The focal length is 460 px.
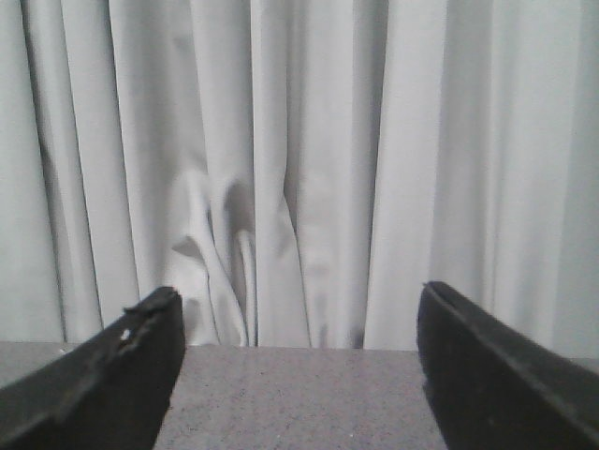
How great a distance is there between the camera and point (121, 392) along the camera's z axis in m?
0.07

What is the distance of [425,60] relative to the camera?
58.9 centimetres

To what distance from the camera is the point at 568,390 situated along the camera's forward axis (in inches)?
2.61

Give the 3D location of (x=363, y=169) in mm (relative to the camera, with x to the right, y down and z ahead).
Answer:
(87, -51, 634)

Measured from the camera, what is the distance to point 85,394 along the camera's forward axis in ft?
0.21

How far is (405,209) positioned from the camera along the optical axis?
0.62 meters

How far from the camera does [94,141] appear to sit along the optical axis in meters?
0.64

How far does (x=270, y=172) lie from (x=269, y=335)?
240 millimetres

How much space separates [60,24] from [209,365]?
492mm

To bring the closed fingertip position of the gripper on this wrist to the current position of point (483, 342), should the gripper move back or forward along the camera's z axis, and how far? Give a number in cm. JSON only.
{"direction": "back", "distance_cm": 3.4}

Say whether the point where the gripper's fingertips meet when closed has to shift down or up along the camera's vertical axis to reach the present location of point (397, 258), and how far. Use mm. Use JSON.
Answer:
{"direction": "down", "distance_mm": 39}

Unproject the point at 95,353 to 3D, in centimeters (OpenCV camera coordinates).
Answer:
(-3.4, 2.4, 7.7)

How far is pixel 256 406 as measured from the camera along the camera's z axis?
20.84 inches

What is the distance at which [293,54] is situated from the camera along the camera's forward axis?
2.063 ft

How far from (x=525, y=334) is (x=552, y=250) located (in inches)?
4.88

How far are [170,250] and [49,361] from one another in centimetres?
22.0

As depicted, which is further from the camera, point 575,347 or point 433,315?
point 575,347

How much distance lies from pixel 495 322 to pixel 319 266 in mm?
592

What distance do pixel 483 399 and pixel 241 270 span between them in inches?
25.23

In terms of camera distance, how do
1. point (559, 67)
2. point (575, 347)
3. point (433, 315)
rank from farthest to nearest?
point (575, 347) > point (559, 67) > point (433, 315)

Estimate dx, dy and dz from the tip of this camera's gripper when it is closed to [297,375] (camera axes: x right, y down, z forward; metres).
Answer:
(-0.003, 0.185, 0.483)

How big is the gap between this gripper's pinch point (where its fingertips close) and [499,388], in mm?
57

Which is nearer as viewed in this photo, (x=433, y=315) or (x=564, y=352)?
(x=433, y=315)

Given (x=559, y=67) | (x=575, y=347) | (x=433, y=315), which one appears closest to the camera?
(x=433, y=315)

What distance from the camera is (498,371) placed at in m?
0.07

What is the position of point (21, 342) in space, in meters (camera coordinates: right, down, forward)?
(-0.426, 0.208, 0.712)

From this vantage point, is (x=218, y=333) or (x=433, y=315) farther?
(x=218, y=333)
